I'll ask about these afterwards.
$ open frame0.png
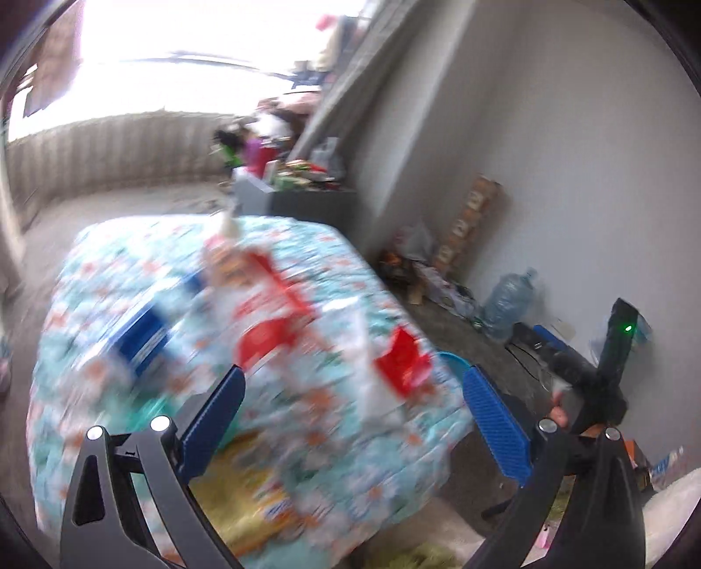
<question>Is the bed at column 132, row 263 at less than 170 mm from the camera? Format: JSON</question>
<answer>{"answer": false}</answer>
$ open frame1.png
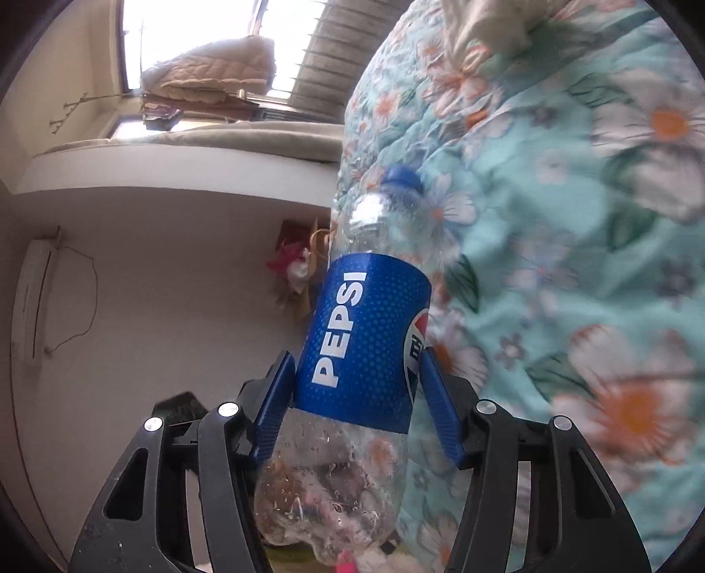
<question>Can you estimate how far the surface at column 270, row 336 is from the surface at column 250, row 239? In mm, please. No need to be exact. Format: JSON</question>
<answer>{"answer_mm": 615}</answer>
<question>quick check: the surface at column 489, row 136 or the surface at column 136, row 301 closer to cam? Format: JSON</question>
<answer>{"answer": "surface at column 489, row 136"}</answer>
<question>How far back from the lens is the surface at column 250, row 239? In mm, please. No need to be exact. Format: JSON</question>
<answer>{"answer_mm": 1382}</answer>
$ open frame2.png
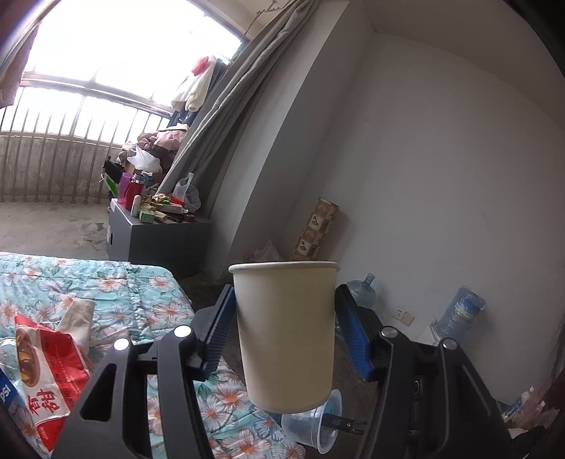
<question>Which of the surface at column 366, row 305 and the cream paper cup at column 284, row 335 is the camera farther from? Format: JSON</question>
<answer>{"answer": "surface at column 366, row 305"}</answer>
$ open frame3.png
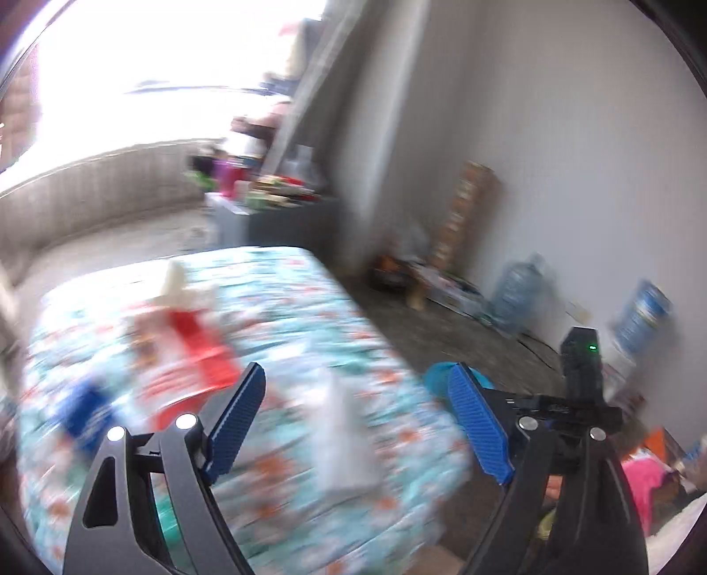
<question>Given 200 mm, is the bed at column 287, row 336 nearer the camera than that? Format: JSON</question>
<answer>{"answer": false}</answer>
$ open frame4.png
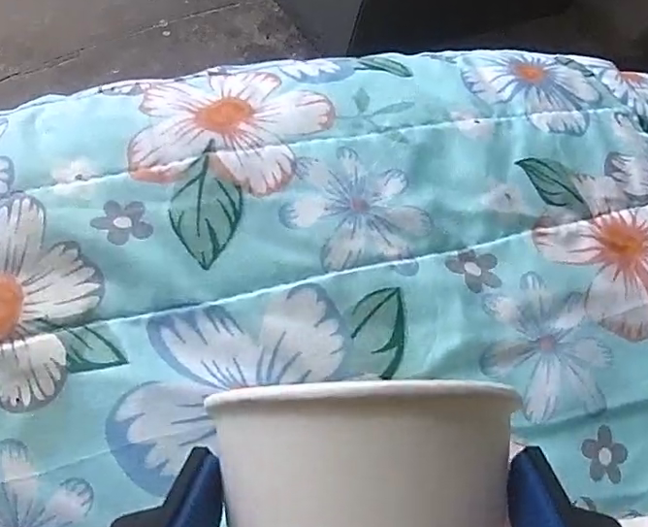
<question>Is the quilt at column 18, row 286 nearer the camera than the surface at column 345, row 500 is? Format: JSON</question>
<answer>{"answer": false}</answer>
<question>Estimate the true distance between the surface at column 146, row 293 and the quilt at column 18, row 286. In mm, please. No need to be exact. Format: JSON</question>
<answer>{"answer_mm": 42}</answer>
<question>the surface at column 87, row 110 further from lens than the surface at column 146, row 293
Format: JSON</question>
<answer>{"answer": true}</answer>
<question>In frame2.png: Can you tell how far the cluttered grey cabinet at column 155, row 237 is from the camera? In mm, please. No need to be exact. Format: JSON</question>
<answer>{"answer_mm": 942}</answer>
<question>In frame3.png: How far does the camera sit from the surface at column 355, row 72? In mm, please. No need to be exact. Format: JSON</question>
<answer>{"answer_mm": 1090}</answer>
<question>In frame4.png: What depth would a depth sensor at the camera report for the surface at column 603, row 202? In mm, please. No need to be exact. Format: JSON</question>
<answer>{"answer_mm": 218}</answer>
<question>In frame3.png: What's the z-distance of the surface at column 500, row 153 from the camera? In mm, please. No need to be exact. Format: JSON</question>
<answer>{"answer_mm": 1283}</answer>
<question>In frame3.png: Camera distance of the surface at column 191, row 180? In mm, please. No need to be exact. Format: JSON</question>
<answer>{"answer_mm": 1792}</answer>
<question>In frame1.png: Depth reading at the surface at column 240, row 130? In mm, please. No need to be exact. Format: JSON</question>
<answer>{"answer_mm": 1151}</answer>
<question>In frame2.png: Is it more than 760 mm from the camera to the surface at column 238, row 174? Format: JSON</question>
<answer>{"answer": true}</answer>
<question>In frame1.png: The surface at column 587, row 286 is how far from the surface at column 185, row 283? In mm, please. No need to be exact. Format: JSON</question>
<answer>{"answer_mm": 1772}</answer>
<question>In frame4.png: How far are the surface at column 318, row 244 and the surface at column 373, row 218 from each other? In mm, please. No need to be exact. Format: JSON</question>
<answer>{"answer_mm": 21}</answer>
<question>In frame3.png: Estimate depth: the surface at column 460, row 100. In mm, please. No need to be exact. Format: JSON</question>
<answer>{"answer_mm": 1298}</answer>
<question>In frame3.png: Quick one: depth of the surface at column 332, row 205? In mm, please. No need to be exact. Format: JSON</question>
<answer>{"answer_mm": 1304}</answer>
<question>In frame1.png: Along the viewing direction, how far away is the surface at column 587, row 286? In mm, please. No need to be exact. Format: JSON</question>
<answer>{"answer_mm": 79}</answer>
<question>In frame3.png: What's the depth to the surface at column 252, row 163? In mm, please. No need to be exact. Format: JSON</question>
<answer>{"answer_mm": 1039}</answer>
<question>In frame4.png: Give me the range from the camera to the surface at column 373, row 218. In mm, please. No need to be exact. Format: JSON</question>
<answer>{"answer_mm": 195}</answer>
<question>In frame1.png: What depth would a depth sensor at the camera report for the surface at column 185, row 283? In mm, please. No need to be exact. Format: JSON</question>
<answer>{"answer_mm": 1416}</answer>
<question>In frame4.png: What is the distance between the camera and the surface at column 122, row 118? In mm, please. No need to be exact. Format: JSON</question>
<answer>{"answer_mm": 201}</answer>
